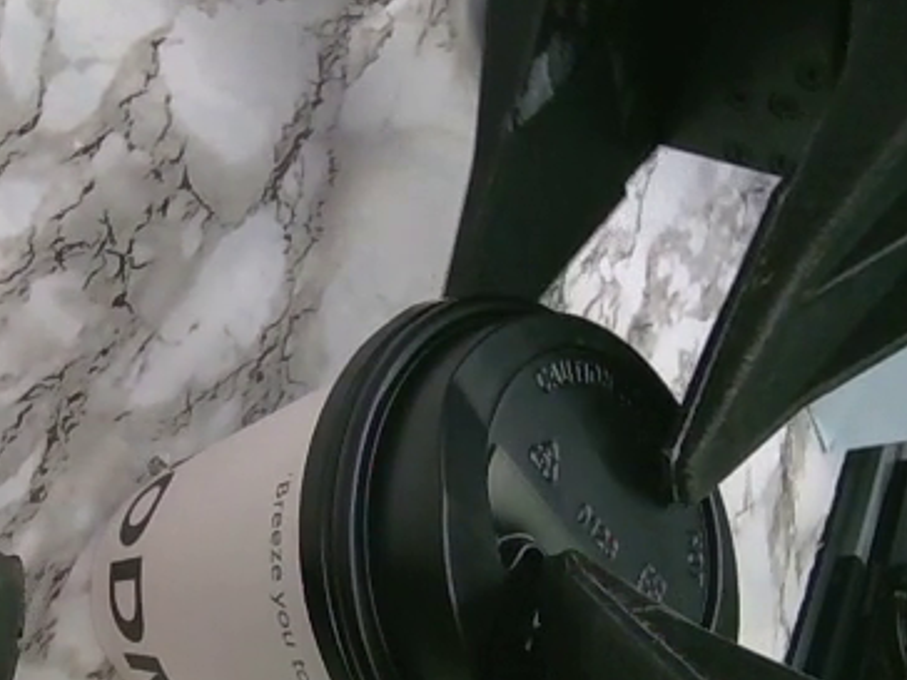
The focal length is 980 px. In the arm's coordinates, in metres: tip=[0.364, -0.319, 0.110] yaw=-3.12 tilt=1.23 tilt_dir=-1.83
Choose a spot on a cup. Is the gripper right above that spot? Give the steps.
Cup: pixel (312, 586)
Going straight down, the gripper lands at: (273, 578)
Gap right in the picture ≈ 0.000 m
Gap up in the picture ≈ -0.003 m
Picture right, in the arm's axes = (cos(yaw), sin(yaw)) = (cos(-3.12), sin(-3.12)) = (-1.000, -0.022)
Picture up, in the arm's axes = (-sin(yaw), cos(yaw)) = (0.022, -1.000)
Move = gap right * picture right + gap up * picture up = 0.000 * (-1.000, -0.022) + (-0.003) * (0.022, -1.000) = (0.000, 0.003) m
Target = tip + move = (0.364, -0.319) + (0.000, 0.003) = (0.364, -0.316) m
Distance to move = sqrt(0.000^2 + 0.003^2) = 0.003 m
Lined up (within 0.02 m)? 0.003 < 0.02, so yes
